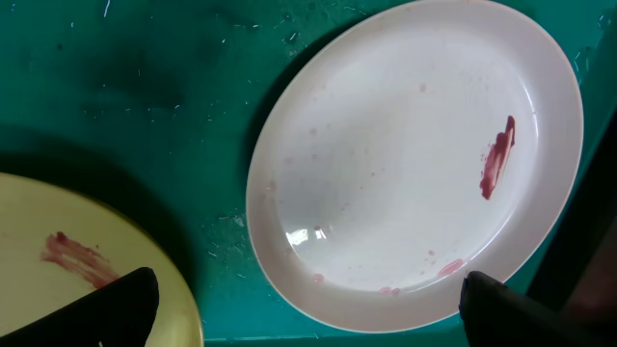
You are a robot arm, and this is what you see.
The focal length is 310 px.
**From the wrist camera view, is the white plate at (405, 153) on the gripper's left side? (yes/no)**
No

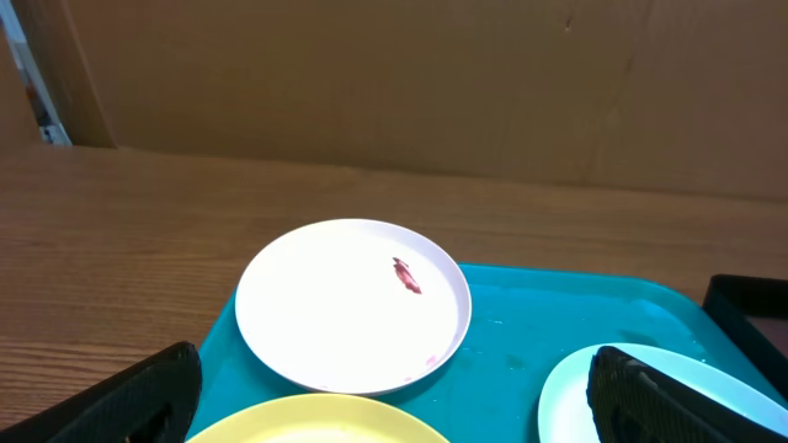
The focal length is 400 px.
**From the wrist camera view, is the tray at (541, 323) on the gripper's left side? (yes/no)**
No

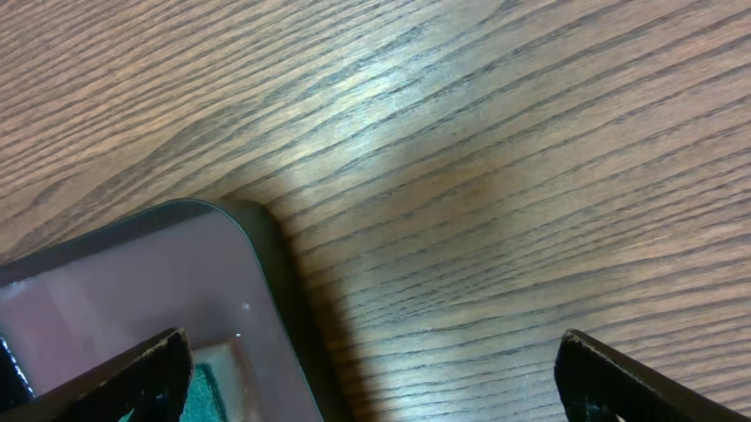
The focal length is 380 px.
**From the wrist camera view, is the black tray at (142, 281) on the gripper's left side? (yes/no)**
Yes

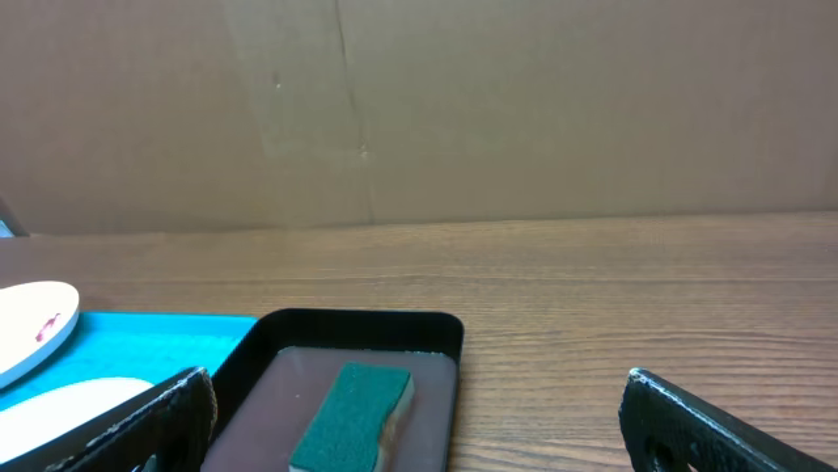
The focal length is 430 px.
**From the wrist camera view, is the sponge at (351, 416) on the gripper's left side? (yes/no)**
Yes

